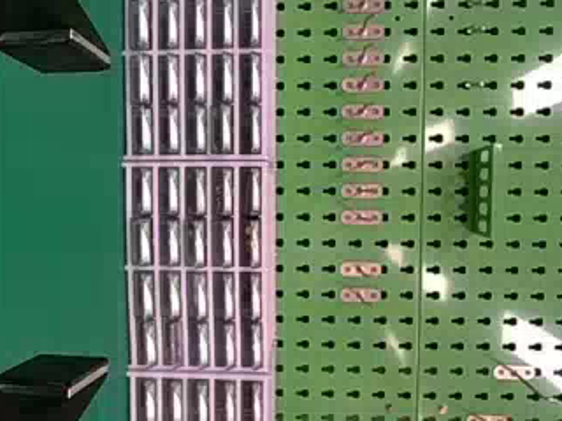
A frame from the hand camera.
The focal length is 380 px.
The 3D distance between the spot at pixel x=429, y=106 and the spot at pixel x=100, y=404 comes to 73 centimeters.
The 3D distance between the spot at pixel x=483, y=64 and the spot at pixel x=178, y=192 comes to 59 centimeters.
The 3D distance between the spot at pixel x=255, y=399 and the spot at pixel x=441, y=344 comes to 37 centimeters.
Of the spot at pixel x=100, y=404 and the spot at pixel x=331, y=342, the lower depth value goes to the spot at pixel x=100, y=404.
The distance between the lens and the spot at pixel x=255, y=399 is 60 centimeters.
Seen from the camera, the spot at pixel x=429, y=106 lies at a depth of 70 centimeters.
